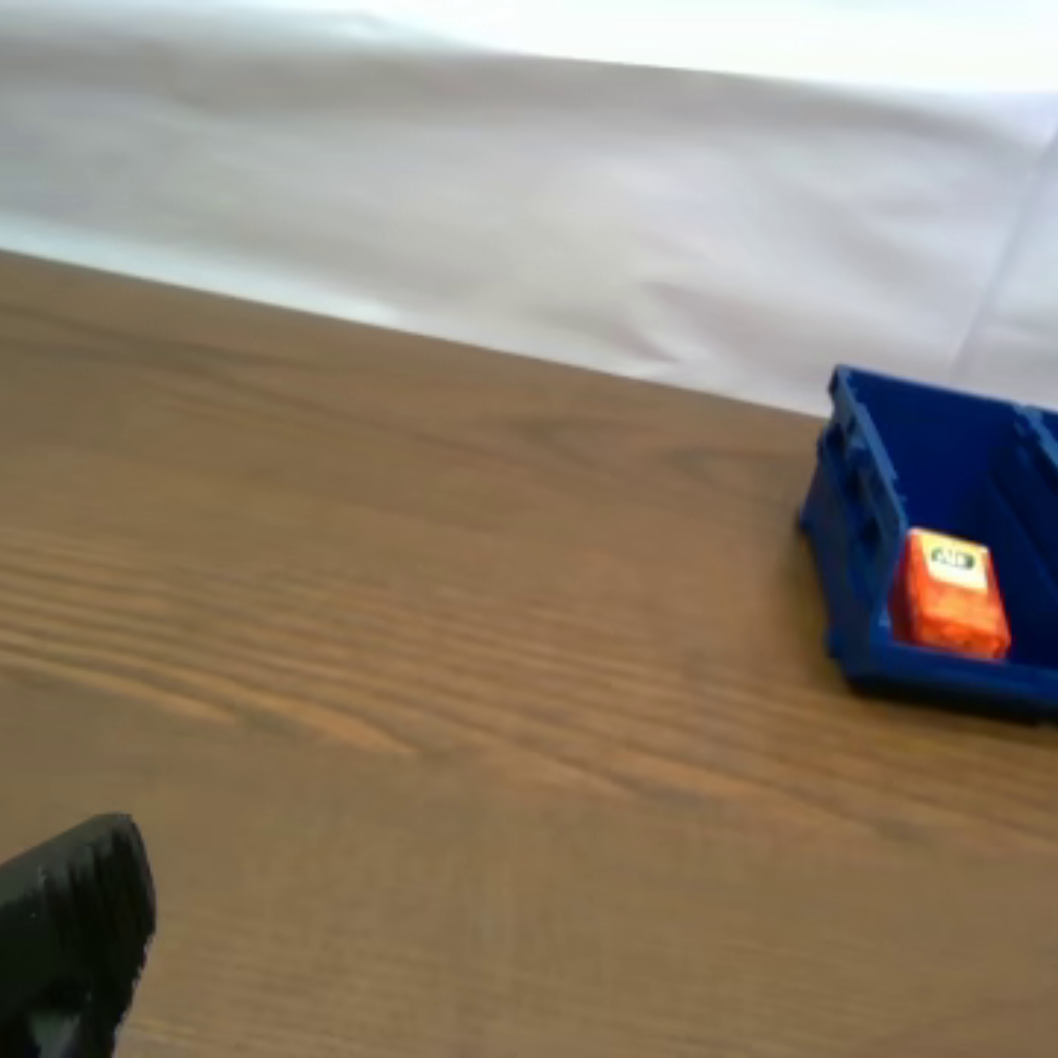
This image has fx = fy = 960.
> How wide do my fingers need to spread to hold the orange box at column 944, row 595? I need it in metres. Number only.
0.044
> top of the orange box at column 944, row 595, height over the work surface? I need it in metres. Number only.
0.051
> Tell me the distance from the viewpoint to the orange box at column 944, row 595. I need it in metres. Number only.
0.381
